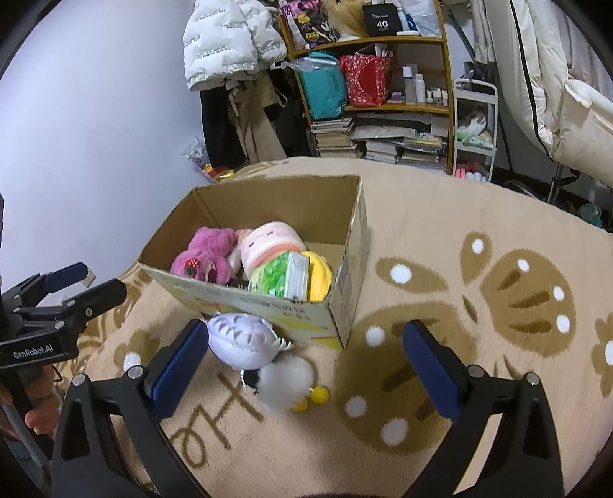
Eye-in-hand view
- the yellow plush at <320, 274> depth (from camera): 22 centimetres.
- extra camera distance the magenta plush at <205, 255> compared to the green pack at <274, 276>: 6 centimetres.
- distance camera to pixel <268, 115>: 103 centimetres.
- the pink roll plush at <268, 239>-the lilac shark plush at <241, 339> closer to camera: The lilac shark plush.
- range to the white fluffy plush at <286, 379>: 18 centimetres.
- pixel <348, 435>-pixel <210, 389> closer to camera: Pixel <348, 435>.
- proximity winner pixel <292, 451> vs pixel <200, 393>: Pixel <292, 451>.
